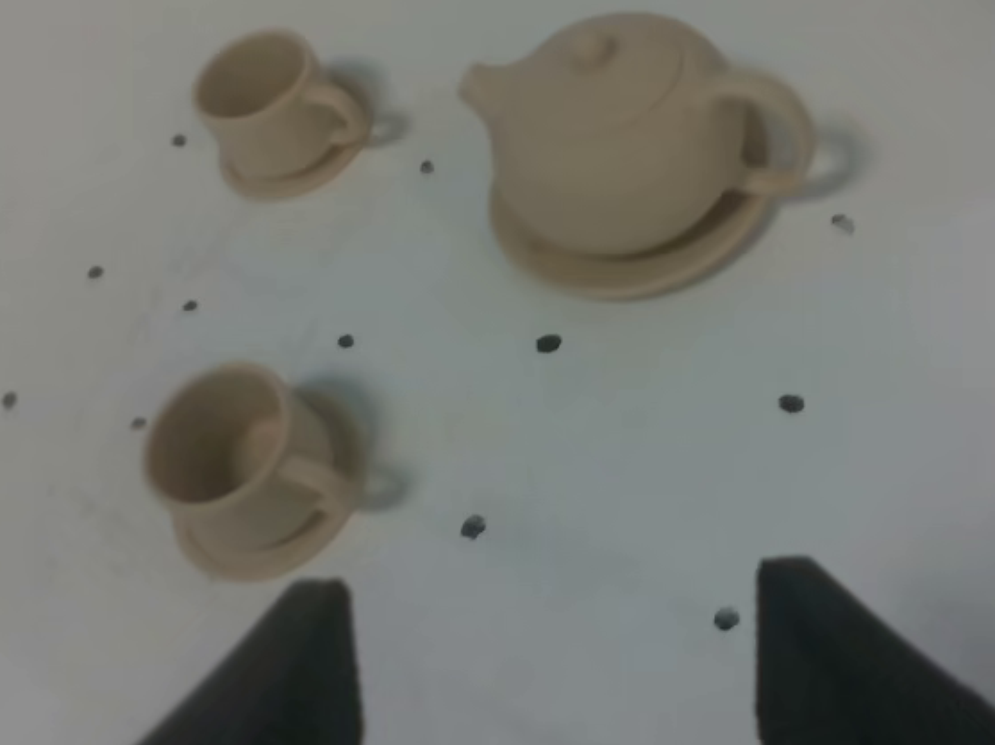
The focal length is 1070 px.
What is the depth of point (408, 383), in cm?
39.7
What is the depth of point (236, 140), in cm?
44.7
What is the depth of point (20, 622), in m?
0.39
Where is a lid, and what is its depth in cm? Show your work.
Position in the image: (606, 66)
Opposite edges: (513, 74), (677, 74)
Span in pixels = 677 − 513 = 164 px
Physical span ≈ 5.7 cm
Depth = focal length × physical span / span in pixels = 1070 × 5.7 / 164 = 37.2 cm
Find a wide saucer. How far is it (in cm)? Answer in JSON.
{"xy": [265, 563], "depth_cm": 36.9}
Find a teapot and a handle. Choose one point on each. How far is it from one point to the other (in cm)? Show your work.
Teapot: pixel (615, 125), depth ≈ 34.2 cm
Handle: pixel (333, 97), depth ≈ 44.0 cm
Gap in the image plane ≈ 10.9 cm
Depth gap = 44.0 − 34.2 = 9.8 cm
Total distance = √(gap in the image plane² + depth gap²) = √(10.9² + 9.8²) = 14.7 cm
